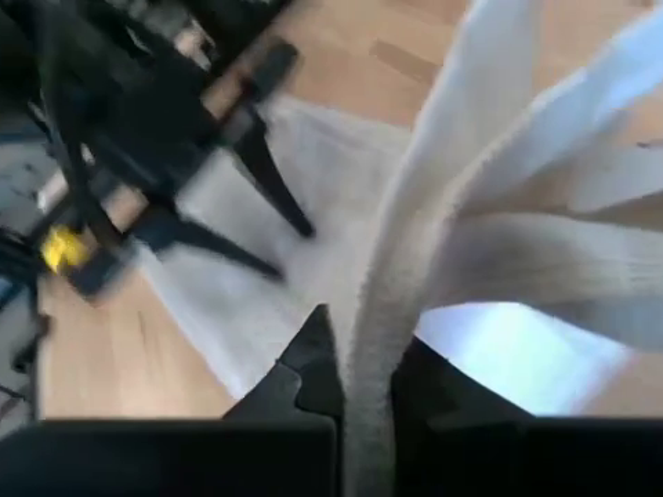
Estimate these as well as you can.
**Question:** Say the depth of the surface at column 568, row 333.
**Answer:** Approx. 0.183 metres.

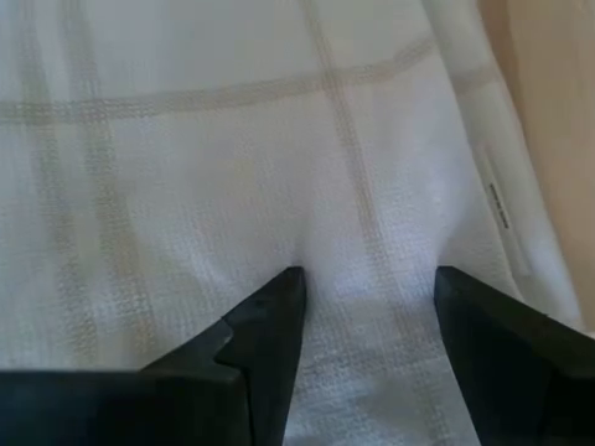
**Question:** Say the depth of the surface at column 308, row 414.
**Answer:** Approx. 0.097 metres.

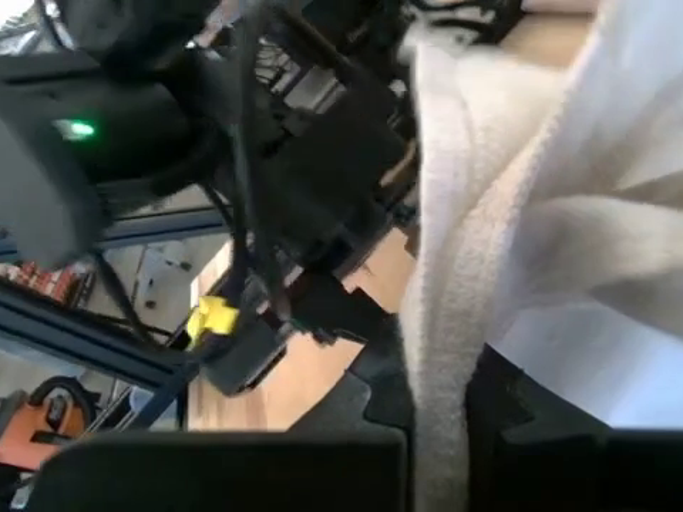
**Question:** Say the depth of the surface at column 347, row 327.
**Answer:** Approx. 0.197 metres.

